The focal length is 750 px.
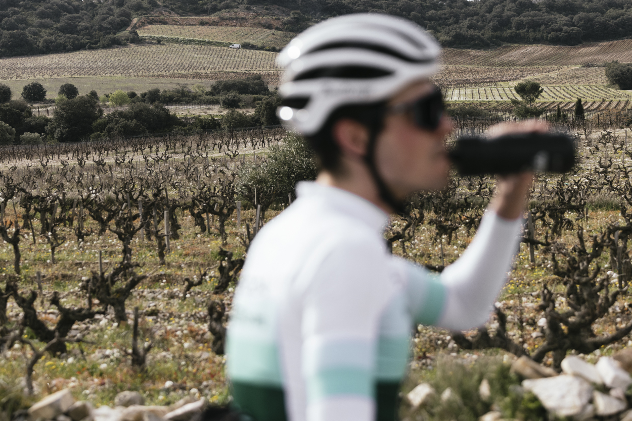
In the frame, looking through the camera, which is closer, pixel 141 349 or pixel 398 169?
pixel 398 169

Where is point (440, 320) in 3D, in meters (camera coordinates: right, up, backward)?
(0.38, -0.34, -2.36)

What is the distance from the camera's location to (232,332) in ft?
6.67

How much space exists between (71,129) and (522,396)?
78.0 metres

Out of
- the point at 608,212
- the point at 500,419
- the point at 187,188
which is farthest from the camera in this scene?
the point at 187,188

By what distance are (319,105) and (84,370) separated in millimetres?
9484

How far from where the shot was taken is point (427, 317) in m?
2.33

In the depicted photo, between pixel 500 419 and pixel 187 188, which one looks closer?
pixel 500 419

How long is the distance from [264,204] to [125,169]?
82.7 ft

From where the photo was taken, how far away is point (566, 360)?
5499 millimetres

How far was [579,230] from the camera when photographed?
16052mm

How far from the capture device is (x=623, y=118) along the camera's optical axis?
7393 centimetres

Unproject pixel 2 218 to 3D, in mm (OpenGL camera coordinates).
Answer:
(-10494, -265, -24834)

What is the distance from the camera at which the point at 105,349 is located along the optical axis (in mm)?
11550

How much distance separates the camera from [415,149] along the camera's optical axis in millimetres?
1947

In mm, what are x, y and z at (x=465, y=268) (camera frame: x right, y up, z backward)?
(477, -185, -2457)

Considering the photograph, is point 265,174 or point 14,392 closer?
point 14,392

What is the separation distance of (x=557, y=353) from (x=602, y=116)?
7488 centimetres

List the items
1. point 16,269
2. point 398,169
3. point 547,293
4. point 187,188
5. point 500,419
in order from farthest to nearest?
point 187,188, point 16,269, point 547,293, point 500,419, point 398,169

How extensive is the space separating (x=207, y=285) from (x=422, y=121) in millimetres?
15365

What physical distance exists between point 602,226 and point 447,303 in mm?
22574

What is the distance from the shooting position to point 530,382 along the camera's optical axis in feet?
17.5

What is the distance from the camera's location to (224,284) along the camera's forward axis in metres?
15.2
